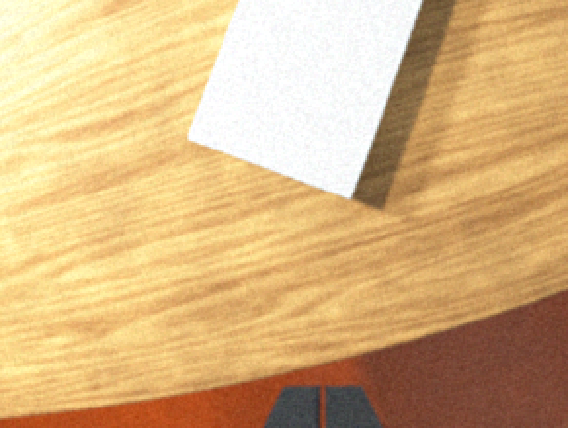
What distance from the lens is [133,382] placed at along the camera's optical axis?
42.7cm

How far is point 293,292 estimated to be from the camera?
0.402 m

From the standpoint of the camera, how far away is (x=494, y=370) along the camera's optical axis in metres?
1.180

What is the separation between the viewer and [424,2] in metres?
0.370

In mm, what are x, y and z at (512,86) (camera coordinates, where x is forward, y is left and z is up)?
(366, -174, 95)

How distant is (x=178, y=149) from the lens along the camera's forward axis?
1.329ft

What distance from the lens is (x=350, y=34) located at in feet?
1.178

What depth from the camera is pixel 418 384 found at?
1208 mm

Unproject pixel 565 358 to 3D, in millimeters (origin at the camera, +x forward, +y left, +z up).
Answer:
(1153, -695, -370)

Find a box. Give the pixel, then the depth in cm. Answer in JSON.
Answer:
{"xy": [317, 42], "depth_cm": 36.3}

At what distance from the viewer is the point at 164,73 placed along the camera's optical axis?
1.319ft
